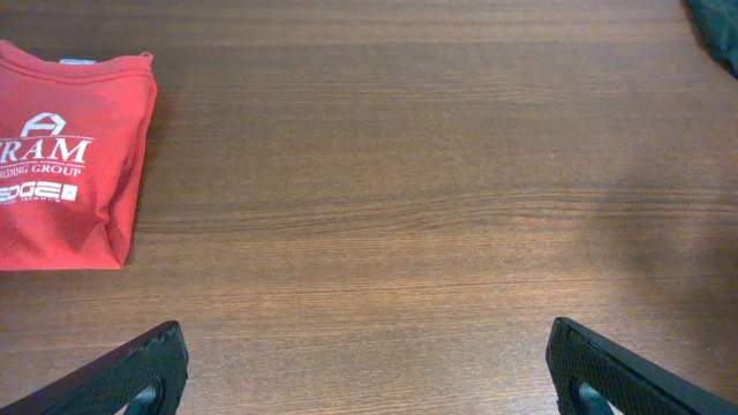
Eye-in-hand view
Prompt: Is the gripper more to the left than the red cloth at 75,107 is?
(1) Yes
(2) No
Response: (2)

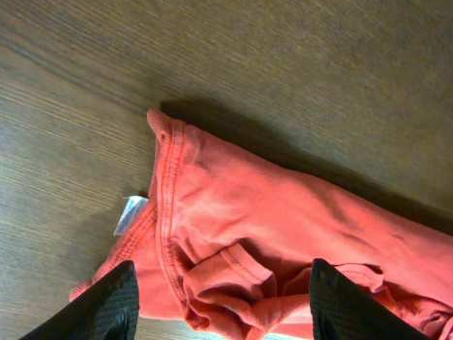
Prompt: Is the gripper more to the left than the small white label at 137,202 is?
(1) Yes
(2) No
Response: (2)

